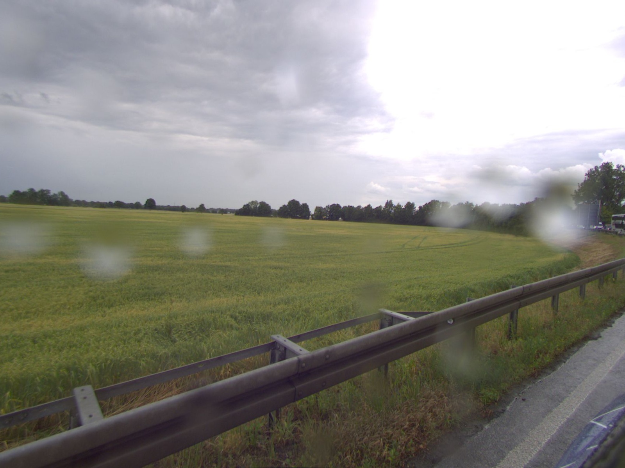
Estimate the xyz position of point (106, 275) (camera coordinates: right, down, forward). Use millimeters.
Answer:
(-7799, 1503, 14289)

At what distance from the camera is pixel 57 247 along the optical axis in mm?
22997

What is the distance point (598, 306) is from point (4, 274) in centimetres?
1681

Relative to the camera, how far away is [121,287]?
38.2 feet

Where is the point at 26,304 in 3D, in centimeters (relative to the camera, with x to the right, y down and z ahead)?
(-694, 165, 906)

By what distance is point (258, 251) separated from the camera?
1073 inches

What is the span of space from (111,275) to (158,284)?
10.2 feet

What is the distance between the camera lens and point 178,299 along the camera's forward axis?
1094cm

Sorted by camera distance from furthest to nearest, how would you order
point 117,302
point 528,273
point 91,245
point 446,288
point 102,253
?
point 91,245 → point 102,253 → point 528,273 → point 446,288 → point 117,302

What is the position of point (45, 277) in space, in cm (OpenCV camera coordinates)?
(-913, 145, 1278)

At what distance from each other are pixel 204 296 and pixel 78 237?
2558cm

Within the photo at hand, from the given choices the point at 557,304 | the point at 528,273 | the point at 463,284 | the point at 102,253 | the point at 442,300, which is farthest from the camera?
the point at 102,253

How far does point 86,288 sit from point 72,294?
0.74 metres

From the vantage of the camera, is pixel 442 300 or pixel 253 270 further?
pixel 253 270

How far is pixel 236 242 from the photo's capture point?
117ft

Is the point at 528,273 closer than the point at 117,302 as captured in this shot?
No

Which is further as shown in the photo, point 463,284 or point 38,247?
point 38,247

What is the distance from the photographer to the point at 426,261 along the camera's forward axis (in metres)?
26.4

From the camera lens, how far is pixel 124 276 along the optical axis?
45.7ft

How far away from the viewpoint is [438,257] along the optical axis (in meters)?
30.8

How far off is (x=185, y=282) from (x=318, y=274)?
6.14 metres

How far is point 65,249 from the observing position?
21801 mm

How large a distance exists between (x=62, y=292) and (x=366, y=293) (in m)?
9.07
